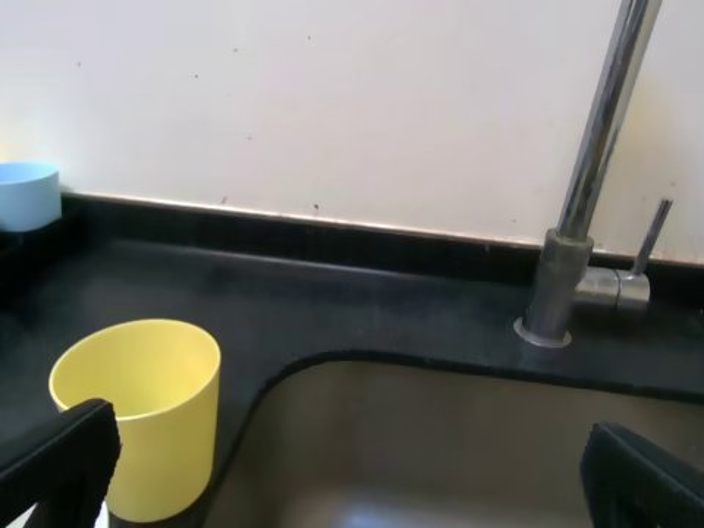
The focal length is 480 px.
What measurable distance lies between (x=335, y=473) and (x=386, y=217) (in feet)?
0.810

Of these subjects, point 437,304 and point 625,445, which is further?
point 437,304

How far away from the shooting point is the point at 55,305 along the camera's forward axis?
415mm

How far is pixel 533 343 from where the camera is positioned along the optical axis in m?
0.405

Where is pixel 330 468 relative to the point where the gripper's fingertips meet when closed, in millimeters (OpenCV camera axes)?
(-17, 131, 291)

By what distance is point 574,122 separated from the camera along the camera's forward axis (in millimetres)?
436

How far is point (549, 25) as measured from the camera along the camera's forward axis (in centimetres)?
40.8

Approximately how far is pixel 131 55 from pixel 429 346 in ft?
1.278

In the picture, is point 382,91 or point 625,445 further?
point 382,91

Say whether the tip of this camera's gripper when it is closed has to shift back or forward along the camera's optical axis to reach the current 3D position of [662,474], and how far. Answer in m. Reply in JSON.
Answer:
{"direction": "back", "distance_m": 0.024}

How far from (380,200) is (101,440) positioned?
0.417 m

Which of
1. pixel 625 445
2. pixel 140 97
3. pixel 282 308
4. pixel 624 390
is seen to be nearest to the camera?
pixel 625 445

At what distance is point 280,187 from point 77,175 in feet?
0.745

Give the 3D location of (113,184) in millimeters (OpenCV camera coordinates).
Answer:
(-257, -86, 517)

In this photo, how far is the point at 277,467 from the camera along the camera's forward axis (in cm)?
35.2

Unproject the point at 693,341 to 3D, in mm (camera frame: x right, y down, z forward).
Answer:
(302, 68, 423)

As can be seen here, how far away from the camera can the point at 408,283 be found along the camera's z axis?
1.599ft

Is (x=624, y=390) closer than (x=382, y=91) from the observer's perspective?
Yes

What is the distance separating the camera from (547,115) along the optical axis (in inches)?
17.18

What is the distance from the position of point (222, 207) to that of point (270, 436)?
26.1cm

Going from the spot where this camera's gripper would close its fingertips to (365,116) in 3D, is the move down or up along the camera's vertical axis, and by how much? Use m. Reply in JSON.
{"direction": "up", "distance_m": 0.175}

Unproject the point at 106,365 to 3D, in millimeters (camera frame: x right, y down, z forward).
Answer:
(-134, 55, 259)

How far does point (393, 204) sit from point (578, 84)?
197 mm

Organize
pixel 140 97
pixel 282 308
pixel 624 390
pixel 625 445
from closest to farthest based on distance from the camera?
pixel 625 445 < pixel 624 390 < pixel 282 308 < pixel 140 97

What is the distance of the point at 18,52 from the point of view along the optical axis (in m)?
0.470

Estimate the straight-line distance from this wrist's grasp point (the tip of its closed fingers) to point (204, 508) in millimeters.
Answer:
196

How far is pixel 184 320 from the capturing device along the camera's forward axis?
0.408m
